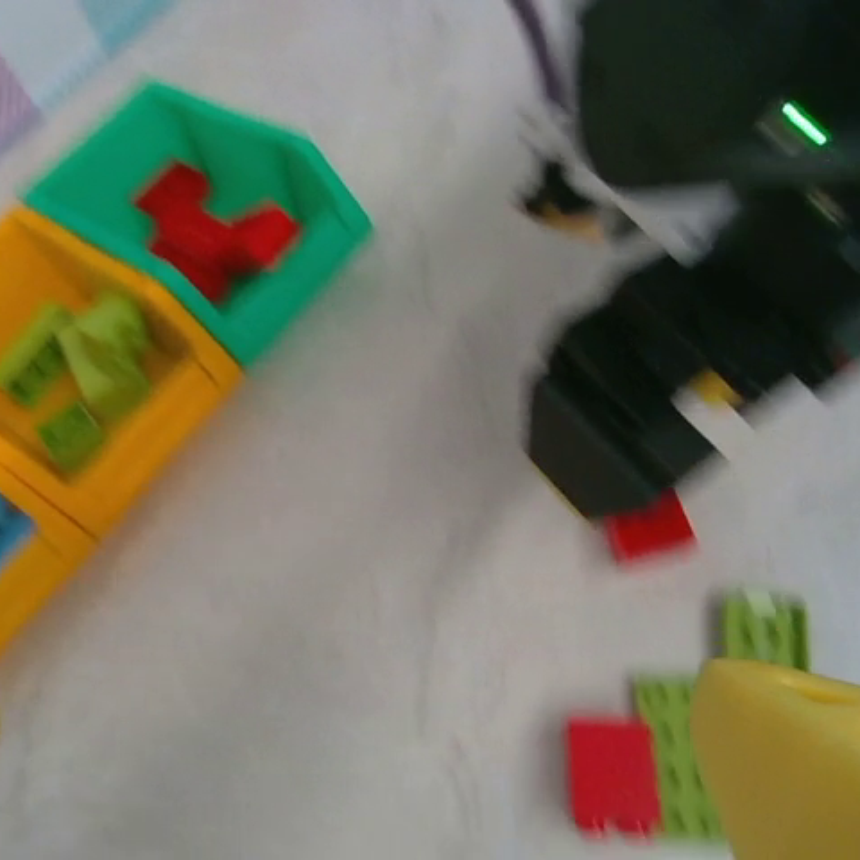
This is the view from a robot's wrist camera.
The fingertips would draw level with the loose bricks near 611,774 after a forward move of 116 mm.
I need to move sideways to line up with the bins near 310,269, and the move is 14 mm to the left.
Depth-wise, along the approach, the bins near 310,269 lie in front of the fingers by 343 mm.
Looking through the wrist camera, the vertical separation between the gripper's forward line and the loose bricks near 611,774 is 165 mm down.
Relative to the gripper, the loose bricks near 611,774 are on the right.
